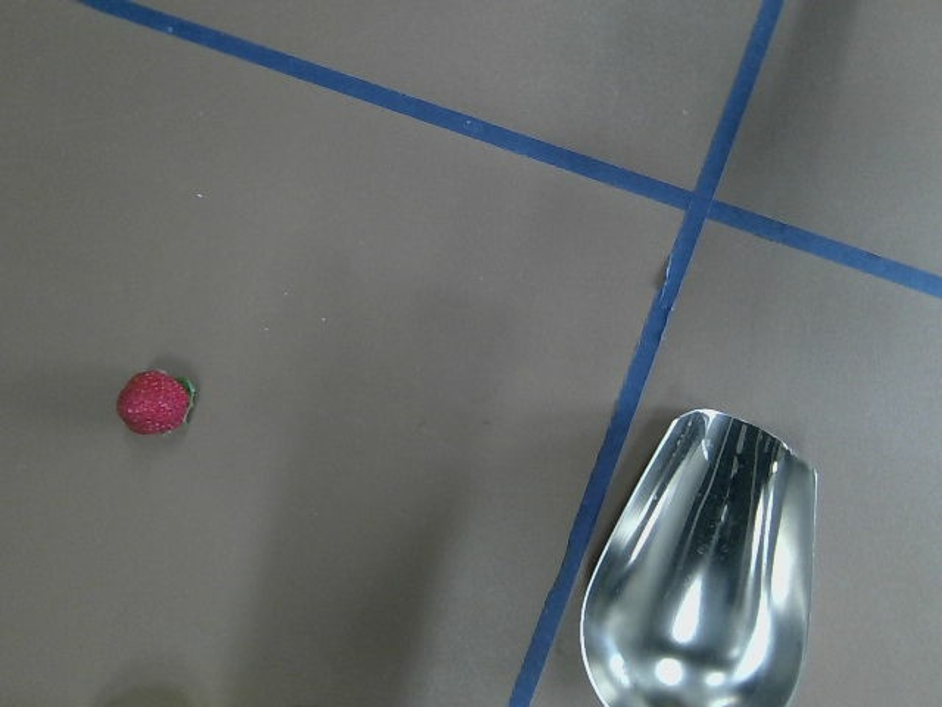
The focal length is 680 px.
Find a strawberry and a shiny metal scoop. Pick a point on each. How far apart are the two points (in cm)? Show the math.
Strawberry: pixel (153, 402), depth ≈ 32.5 cm
Shiny metal scoop: pixel (705, 589), depth ≈ 31.4 cm
Difference in the image plane ≈ 27.4 cm
Depth difference = 32.5 − 31.4 = 1.1 cm
Distance = √(difference in the image plane² + depth difference²) = √(27.4² + 1.1²) = 27.4 cm
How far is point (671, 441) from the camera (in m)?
0.329
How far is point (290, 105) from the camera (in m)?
0.351
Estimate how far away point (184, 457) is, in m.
0.347
